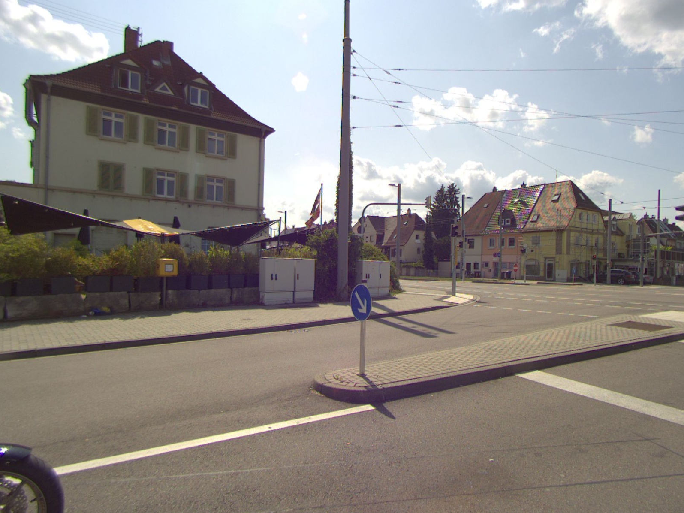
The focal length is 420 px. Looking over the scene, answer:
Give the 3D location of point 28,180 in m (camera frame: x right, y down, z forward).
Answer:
(-16.93, -3.95, 22.79)

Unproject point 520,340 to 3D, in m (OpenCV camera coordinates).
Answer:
(2.98, 1.34, 7.04)

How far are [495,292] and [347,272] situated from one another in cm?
754

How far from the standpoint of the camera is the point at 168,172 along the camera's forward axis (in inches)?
1055

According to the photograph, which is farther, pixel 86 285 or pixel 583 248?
pixel 583 248

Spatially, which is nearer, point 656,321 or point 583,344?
point 583,344

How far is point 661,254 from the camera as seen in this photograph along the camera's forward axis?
5457cm

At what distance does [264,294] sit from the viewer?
45.2 ft

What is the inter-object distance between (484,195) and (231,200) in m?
48.1

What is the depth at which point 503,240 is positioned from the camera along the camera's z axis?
58.3 m

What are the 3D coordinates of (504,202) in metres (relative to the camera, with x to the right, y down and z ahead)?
(23.72, -7.55, 61.65)

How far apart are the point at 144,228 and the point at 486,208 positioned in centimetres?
5775

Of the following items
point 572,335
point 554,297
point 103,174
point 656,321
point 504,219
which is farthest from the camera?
point 504,219

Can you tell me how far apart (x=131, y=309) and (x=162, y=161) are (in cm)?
1760

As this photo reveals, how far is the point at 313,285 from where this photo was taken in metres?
15.8

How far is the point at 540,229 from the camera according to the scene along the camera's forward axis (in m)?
53.8

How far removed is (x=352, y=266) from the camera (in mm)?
17561

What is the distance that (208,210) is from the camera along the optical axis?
1104 inches

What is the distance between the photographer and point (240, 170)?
29.2 meters

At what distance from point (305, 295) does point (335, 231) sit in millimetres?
2849

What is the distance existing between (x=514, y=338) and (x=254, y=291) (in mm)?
9149

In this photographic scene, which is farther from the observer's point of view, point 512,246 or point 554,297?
point 512,246

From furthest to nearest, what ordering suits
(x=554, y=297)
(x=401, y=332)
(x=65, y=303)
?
1. (x=554, y=297)
2. (x=65, y=303)
3. (x=401, y=332)
